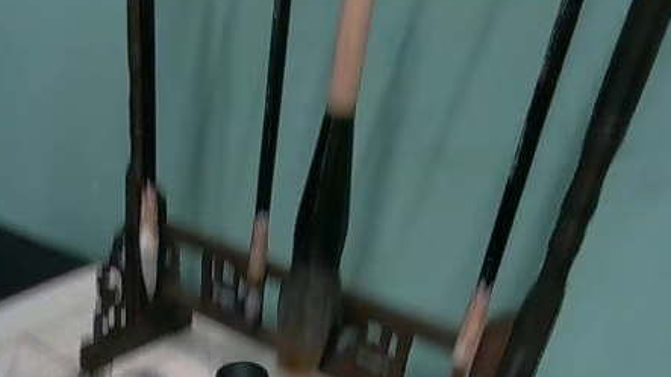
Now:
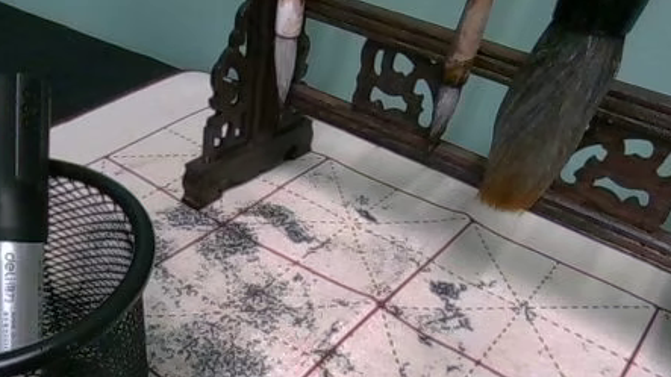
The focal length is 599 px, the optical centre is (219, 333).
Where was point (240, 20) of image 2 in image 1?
[117, 242]
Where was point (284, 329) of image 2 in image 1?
out of view
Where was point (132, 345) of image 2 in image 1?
out of view
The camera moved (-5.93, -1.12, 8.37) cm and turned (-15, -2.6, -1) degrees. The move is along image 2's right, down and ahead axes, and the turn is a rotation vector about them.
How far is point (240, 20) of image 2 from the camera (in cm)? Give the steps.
Match in image 1: (117, 242)
Lens distortion: small
Without the rotation = (117, 242) rotated by (15, 2.6, 1) degrees = (141, 70)
Shift in x = 141 - 240 = -99 px
Pixels from centre = 141 - 219 = -78 px
Depth = (focal length * move right - pixels from centre * move ahead) / shift = (599 * (-5.93) - (-78) * 8.37) / (-99) = (-3552.07 - (-652.86)) / (-99) = -2899.21 / (-99) = 29.3 cm
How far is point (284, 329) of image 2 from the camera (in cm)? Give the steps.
Match in image 1: out of view, so can't triangulate
Depth by eye ~ 27.2 cm
